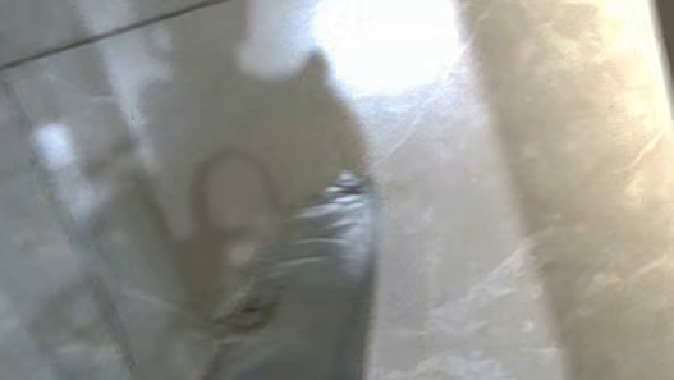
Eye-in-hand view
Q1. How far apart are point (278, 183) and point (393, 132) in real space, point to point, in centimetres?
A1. 10.0 centimetres

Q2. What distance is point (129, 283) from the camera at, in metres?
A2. 0.682 metres

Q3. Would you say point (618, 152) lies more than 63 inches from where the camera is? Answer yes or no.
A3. no

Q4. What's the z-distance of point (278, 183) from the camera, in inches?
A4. 26.4 inches

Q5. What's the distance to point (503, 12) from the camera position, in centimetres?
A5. 65.2 centimetres

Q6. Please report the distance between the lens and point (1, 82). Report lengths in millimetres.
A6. 653 millimetres

